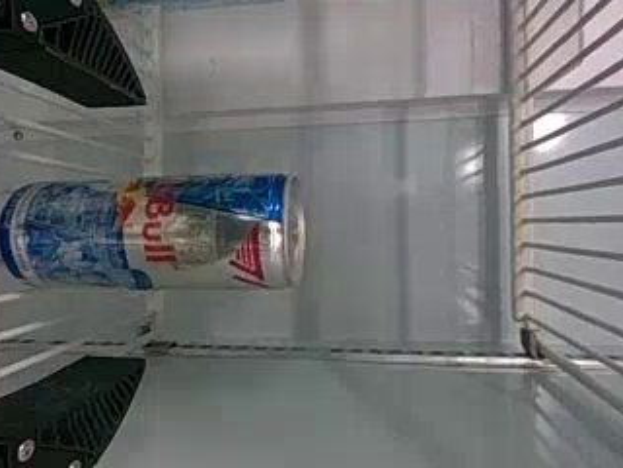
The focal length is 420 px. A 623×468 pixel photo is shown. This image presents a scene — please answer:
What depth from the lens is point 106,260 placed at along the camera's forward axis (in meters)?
0.176

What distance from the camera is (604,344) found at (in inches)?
12.26

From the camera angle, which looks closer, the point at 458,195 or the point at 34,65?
the point at 34,65

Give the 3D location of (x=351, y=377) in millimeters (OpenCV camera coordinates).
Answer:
(25, 92, 271)

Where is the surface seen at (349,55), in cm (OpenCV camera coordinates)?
(2.9, -13.8, 32.6)

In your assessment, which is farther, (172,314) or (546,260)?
(172,314)

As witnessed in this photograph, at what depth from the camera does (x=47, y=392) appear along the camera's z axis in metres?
0.134

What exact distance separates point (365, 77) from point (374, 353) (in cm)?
20.7

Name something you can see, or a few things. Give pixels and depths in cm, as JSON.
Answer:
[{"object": "can", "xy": [150, 234], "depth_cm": 17.1}]

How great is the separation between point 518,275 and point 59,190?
0.291m

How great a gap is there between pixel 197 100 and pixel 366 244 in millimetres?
179

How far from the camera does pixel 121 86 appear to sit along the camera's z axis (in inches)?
6.32

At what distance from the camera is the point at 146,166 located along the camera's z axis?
334 millimetres

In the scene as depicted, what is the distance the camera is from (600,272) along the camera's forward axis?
31.8 cm

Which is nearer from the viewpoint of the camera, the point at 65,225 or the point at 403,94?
the point at 65,225

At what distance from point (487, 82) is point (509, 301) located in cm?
16.5

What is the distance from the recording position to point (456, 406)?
227 mm

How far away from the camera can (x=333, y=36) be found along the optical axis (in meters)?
0.326
